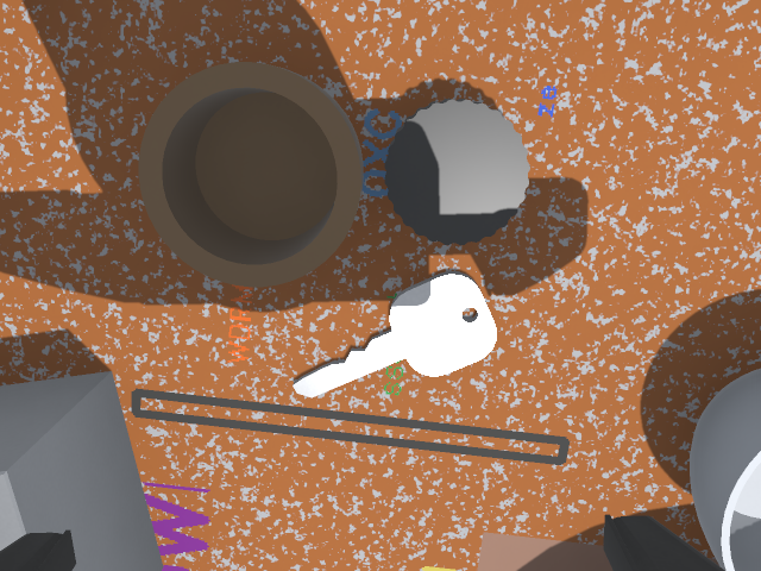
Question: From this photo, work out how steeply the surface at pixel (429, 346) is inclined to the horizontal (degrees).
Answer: Around 0 degrees

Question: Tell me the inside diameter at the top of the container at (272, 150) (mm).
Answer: Around 37mm

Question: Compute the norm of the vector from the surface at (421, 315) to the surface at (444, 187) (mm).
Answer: Around 37mm

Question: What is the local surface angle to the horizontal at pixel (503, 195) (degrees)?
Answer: Around 0 degrees

